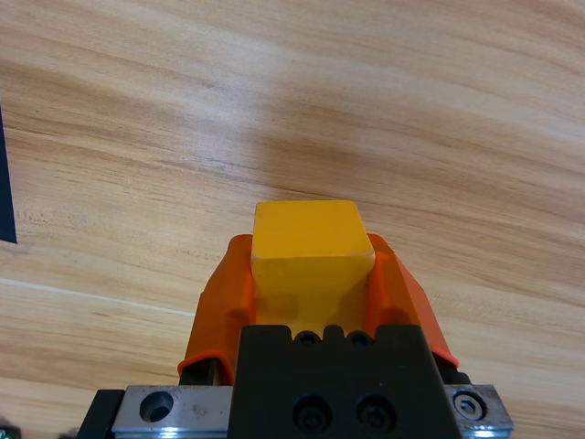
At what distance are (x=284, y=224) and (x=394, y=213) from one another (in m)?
0.087

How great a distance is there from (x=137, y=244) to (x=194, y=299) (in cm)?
4.8

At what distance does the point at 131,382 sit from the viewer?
256 millimetres

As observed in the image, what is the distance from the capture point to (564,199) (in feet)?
0.625

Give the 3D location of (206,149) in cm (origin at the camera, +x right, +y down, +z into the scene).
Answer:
(-4.2, -3.8, 17.6)

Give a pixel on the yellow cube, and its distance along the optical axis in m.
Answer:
[311, 245], 0.120 m

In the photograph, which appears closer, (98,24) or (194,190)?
(98,24)

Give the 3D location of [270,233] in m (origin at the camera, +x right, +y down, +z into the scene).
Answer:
(-0.008, 0.002, 0.125)

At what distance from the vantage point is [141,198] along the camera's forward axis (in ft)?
0.619

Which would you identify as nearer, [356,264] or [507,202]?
[356,264]

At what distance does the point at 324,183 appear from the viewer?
0.607 feet

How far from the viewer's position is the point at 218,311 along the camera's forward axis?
0.102 meters

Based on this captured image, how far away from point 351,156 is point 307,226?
0.065 m

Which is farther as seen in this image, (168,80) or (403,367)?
(168,80)

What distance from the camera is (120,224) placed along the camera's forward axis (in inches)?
7.70

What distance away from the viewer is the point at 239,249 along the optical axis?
0.131 metres

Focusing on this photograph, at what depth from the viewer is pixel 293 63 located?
158mm
